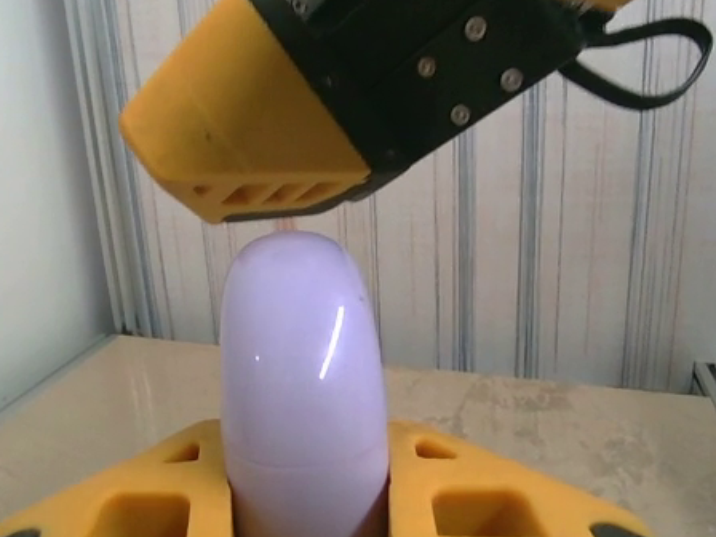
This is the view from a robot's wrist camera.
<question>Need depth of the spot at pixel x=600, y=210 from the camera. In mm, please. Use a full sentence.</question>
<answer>From the lens, the spot at pixel x=600, y=210 is about 698 millimetres away.</answer>
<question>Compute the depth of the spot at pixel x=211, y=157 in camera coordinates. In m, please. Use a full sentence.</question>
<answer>Seen from the camera, the spot at pixel x=211, y=157 lies at a depth of 0.121 metres.</answer>
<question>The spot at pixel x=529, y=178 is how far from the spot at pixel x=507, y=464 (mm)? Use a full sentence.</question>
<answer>Measured in 3D, the distance from the spot at pixel x=507, y=464 to the spot at pixel x=529, y=178 is 665 millimetres.</answer>
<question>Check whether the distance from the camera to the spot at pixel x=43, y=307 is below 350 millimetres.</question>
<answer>no</answer>
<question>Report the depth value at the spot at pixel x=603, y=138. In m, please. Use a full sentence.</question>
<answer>The spot at pixel x=603, y=138 appears at a camera distance of 0.673 metres.</answer>
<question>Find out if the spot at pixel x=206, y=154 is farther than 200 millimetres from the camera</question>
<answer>no</answer>
